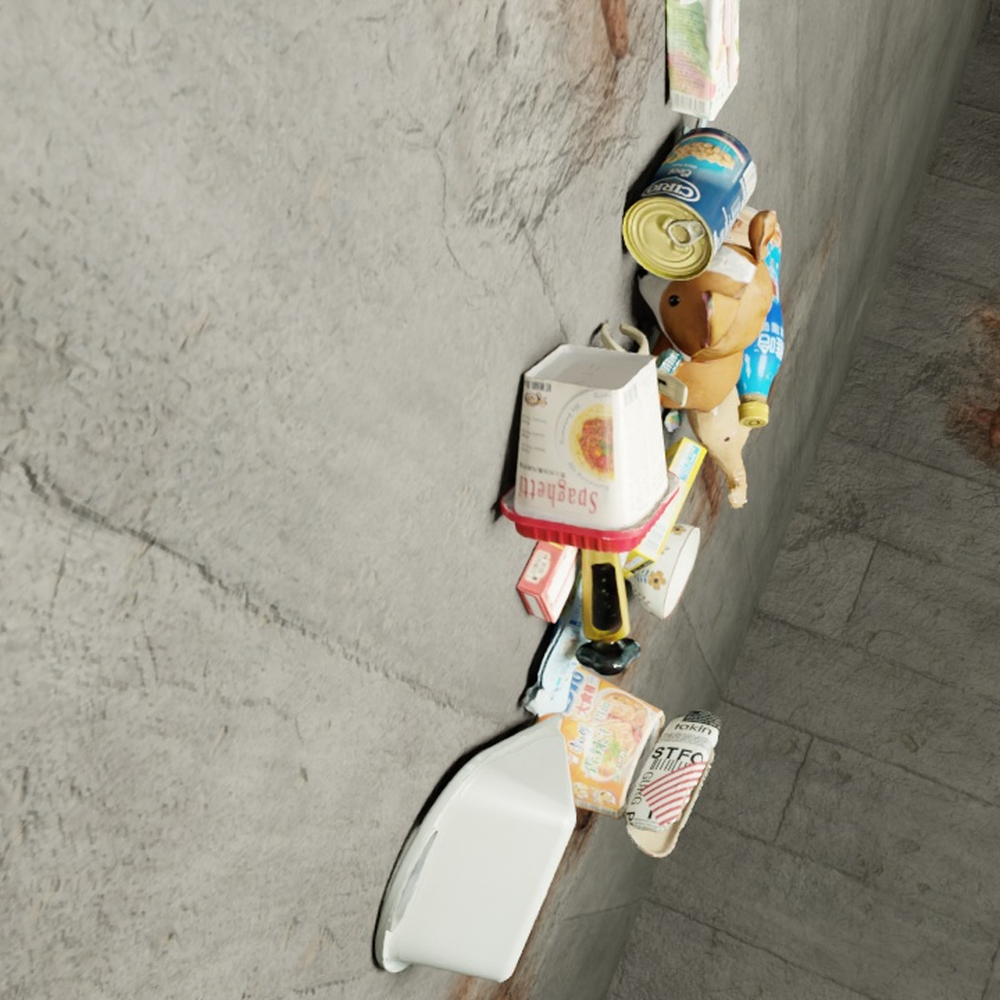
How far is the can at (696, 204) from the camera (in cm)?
101.7
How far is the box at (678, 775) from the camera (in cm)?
134.1
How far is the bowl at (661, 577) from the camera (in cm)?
146.8
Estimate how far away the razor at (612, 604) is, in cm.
115.1
